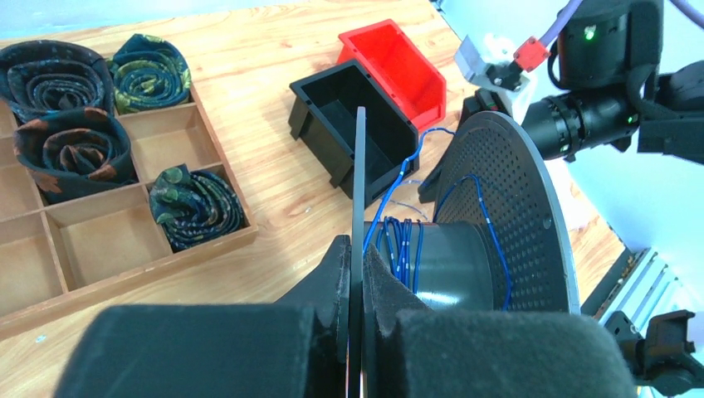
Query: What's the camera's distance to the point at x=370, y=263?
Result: 11.3 centimetres or so.
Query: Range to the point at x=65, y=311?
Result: The point at x=65, y=311 sits about 32.3 centimetres away.
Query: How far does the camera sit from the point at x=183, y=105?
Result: About 41.5 centimetres from the camera.
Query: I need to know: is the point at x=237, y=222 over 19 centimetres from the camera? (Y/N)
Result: Y
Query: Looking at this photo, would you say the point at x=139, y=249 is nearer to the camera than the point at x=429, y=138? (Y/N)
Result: Y
